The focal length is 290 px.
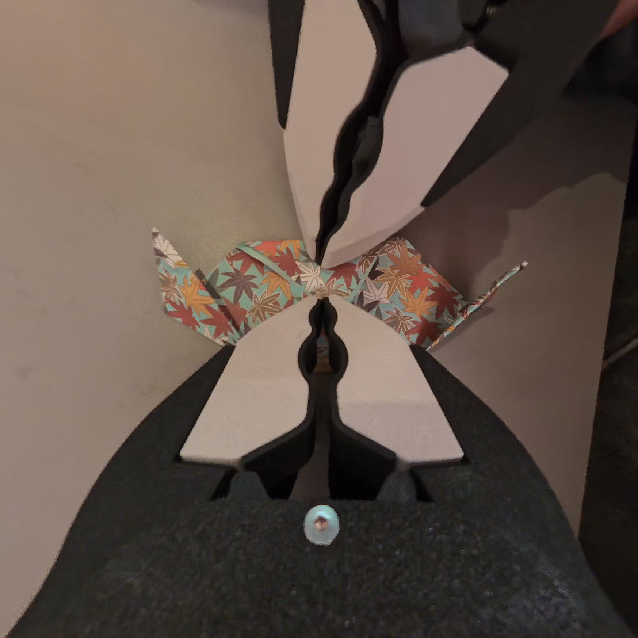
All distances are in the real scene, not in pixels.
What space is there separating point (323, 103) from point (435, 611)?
0.129m

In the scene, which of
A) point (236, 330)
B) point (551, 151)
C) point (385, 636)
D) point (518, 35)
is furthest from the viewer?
point (551, 151)

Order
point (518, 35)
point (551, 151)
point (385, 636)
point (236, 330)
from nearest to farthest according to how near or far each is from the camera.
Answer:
1. point (385, 636)
2. point (518, 35)
3. point (236, 330)
4. point (551, 151)

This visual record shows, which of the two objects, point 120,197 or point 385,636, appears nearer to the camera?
point 385,636

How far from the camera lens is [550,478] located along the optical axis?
0.147 metres

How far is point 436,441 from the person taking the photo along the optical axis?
65mm

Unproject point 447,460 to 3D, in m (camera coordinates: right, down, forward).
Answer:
(0.028, 0.030, 0.062)

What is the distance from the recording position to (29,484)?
13.2 cm

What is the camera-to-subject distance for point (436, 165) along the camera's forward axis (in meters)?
0.094

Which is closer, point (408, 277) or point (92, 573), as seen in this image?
point (92, 573)

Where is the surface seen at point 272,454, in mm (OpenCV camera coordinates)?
(-10, 30, 66)

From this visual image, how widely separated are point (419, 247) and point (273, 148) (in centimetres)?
9.3

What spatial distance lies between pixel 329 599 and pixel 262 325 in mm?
77

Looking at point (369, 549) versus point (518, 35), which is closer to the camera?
point (369, 549)

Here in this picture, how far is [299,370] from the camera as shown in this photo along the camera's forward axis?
0.280 ft

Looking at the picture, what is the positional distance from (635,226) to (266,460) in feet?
0.875

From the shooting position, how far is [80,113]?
15.0cm

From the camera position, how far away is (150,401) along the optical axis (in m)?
0.139

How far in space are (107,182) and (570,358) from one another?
25.5 centimetres

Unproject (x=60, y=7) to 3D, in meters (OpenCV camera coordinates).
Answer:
(-0.132, -0.160, 0.155)

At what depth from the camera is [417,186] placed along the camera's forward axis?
0.100 metres

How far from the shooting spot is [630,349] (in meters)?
0.165

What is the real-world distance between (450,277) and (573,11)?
0.334 ft
